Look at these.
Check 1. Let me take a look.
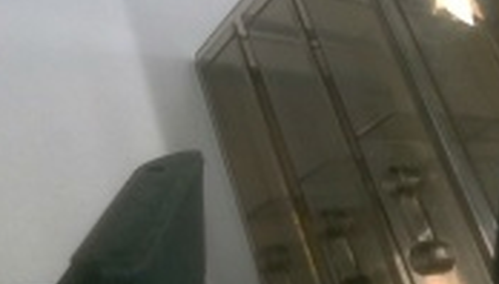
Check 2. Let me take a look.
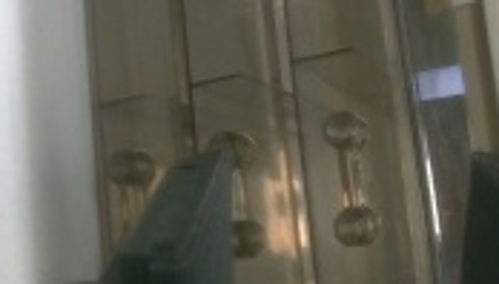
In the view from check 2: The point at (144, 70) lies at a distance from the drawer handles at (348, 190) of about 3.0 in.
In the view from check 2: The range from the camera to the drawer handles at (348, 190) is 6.5 in.
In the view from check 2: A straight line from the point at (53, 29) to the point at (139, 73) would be 1.2 in long.
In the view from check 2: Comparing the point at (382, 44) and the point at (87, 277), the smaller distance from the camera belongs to the point at (382, 44).
